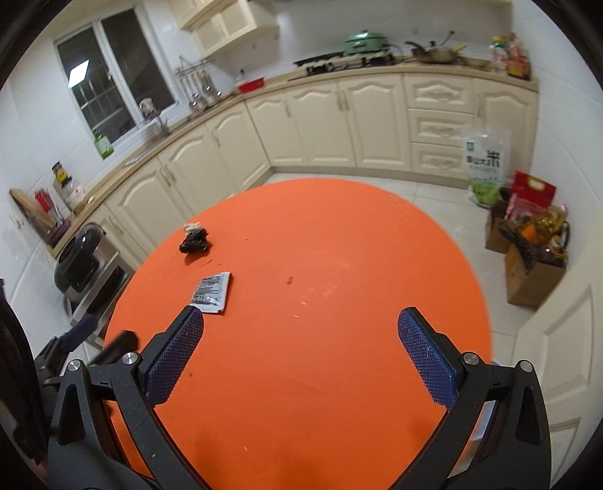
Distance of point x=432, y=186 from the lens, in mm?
1276 millimetres.
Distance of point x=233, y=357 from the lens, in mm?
206 millimetres.
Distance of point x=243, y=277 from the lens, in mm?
281 millimetres.
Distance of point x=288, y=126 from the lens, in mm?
1513 millimetres.
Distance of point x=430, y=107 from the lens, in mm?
936 millimetres.
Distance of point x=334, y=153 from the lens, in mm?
1509 millimetres.
